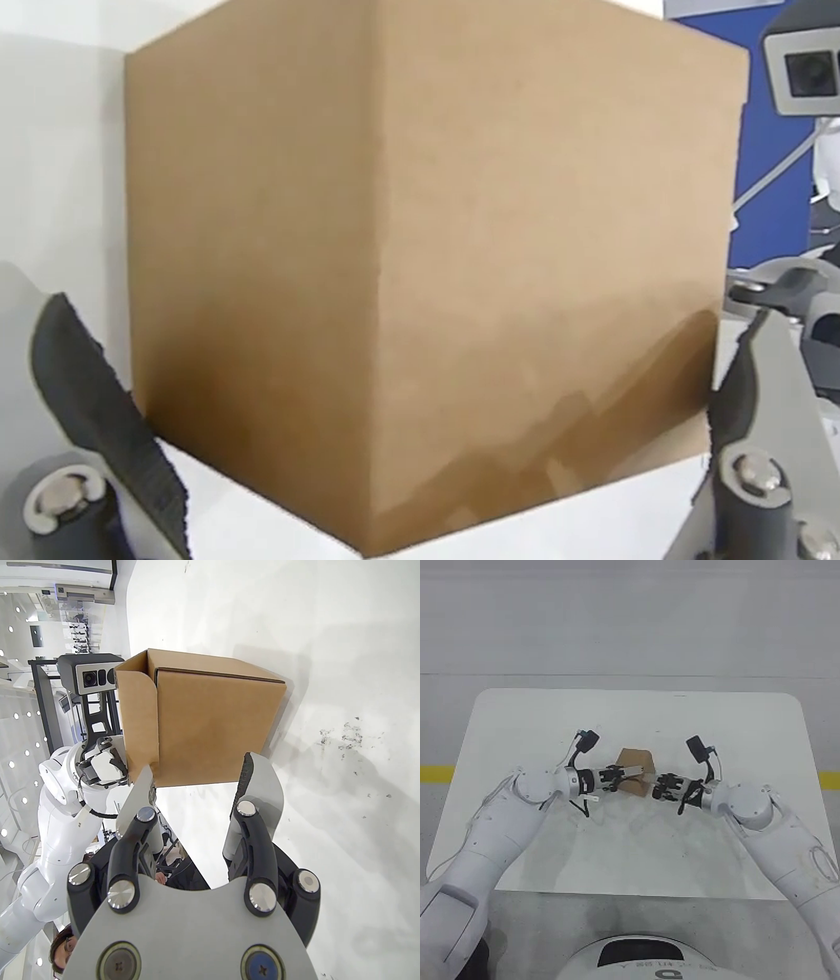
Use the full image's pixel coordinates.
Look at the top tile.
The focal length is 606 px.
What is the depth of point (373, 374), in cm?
8.4
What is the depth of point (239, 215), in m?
0.098
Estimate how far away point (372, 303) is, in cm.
8.2
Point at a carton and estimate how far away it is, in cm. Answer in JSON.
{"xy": [415, 231], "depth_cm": 8.4}
